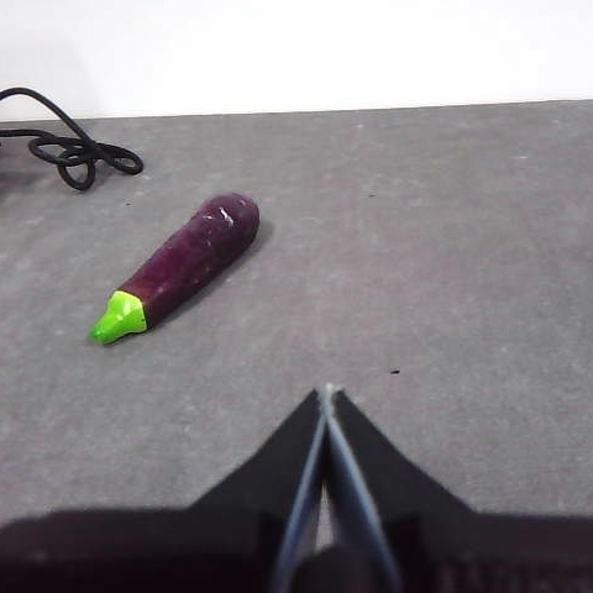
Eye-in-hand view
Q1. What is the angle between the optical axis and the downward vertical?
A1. roughly 56°

